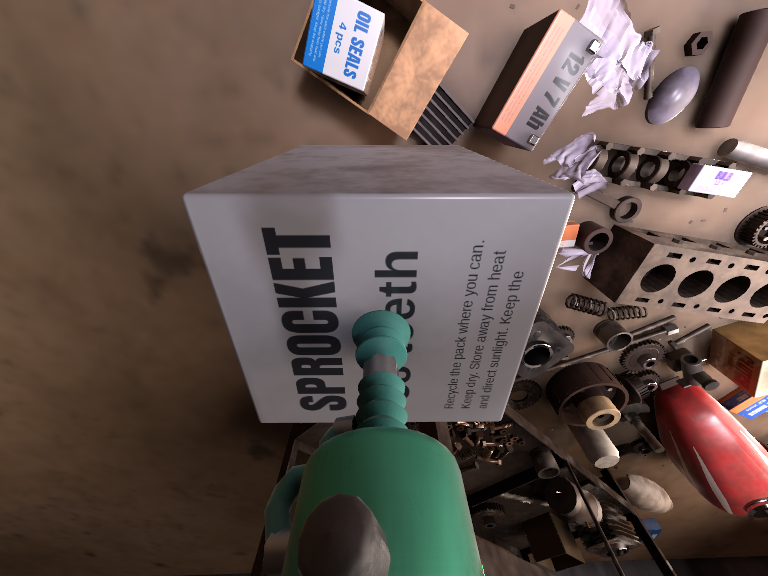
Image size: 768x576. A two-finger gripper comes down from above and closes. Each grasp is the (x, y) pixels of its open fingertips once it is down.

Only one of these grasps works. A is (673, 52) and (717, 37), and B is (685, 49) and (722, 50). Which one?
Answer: A

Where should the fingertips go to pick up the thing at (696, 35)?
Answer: [[682, 60], [708, 27]]

